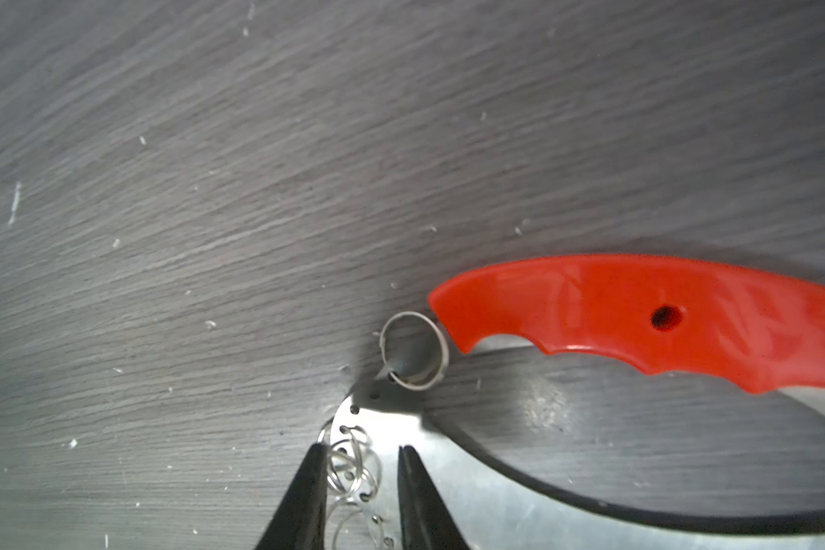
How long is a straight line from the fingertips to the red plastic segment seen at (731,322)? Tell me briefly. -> Roughly 99 millimeters.
